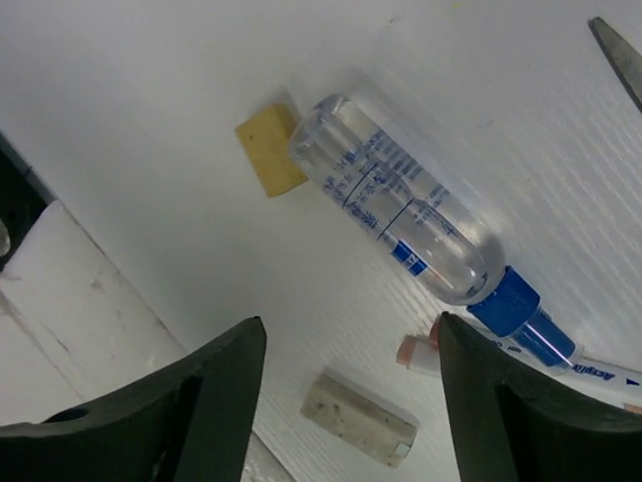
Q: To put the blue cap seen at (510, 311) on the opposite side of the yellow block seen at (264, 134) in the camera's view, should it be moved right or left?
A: left
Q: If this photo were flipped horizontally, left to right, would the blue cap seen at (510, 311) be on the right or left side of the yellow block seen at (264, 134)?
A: left
